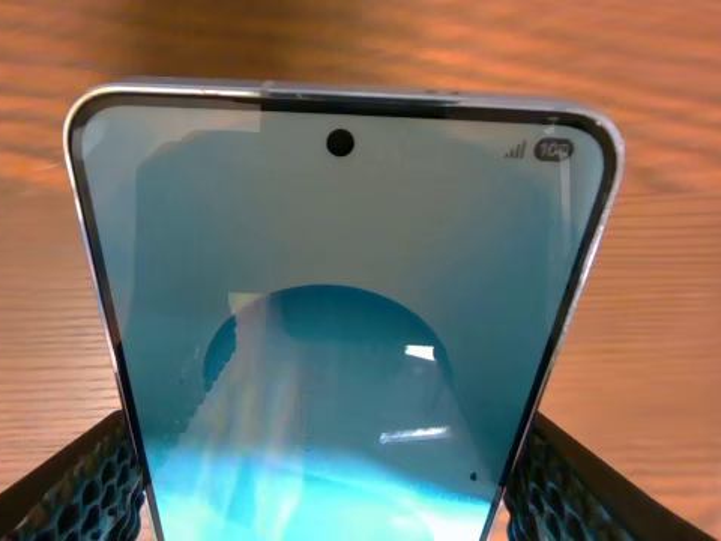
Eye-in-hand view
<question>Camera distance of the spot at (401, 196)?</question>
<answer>About 6.8 centimetres.</answer>
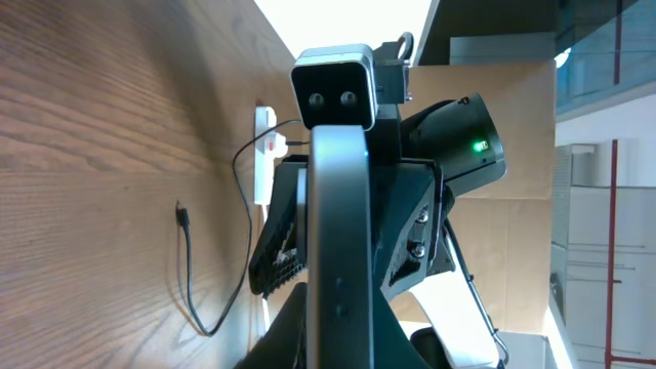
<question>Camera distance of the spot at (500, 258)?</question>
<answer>About 102.7 centimetres.</answer>
